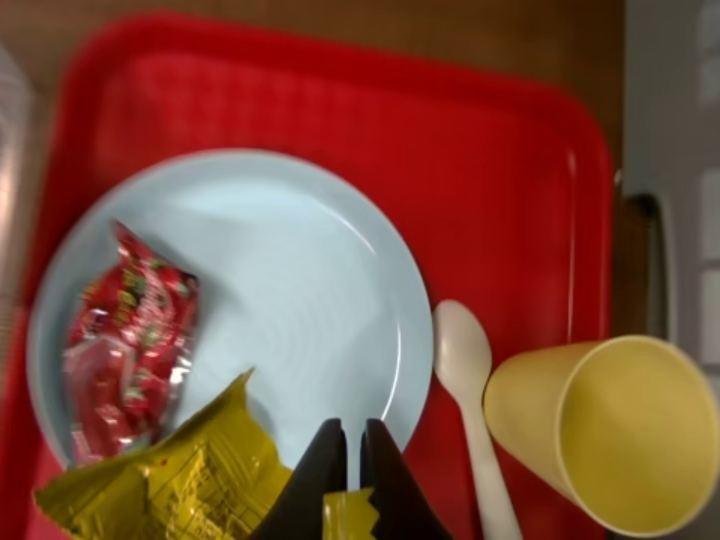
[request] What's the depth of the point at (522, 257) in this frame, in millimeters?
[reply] about 282 mm
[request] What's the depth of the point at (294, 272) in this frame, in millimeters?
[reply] about 254 mm
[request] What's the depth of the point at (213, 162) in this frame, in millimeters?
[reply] about 238 mm
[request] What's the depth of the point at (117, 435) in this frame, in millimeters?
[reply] about 210 mm
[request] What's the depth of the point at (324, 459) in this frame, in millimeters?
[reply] about 75 mm
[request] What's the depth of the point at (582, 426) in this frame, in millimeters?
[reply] about 256 mm
